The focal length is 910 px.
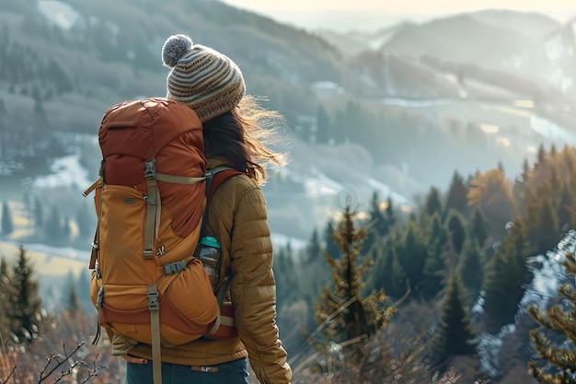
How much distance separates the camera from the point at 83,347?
9.16m

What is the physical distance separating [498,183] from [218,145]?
68.3 m

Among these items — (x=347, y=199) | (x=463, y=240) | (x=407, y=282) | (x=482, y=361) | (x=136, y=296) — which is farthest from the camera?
(x=463, y=240)

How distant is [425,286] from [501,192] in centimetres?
1754

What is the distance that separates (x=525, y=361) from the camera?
31094mm

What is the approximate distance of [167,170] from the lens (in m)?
2.50

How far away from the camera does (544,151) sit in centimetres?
6359

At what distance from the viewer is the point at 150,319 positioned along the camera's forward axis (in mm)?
2496

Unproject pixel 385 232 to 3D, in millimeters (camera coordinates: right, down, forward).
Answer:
(7436, 3101, 69938)

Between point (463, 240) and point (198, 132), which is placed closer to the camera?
point (198, 132)

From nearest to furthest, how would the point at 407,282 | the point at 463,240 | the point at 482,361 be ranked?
the point at 482,361
the point at 407,282
the point at 463,240

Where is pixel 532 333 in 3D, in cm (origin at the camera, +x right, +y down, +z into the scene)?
(158, 92, 591)

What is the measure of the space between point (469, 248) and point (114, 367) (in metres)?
45.8

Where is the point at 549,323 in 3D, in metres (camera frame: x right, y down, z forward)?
(1.64, 0.83, 5.73)

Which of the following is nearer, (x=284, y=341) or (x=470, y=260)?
(x=470, y=260)

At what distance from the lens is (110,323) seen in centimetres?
258

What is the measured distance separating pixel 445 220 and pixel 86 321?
49.1 metres

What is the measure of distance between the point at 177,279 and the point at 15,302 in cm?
2549

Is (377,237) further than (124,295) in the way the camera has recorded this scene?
Yes

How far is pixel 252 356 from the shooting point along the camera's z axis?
271cm

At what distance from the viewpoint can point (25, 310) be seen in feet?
87.0

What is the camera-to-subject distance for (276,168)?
342 cm

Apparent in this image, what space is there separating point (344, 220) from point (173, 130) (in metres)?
11.5
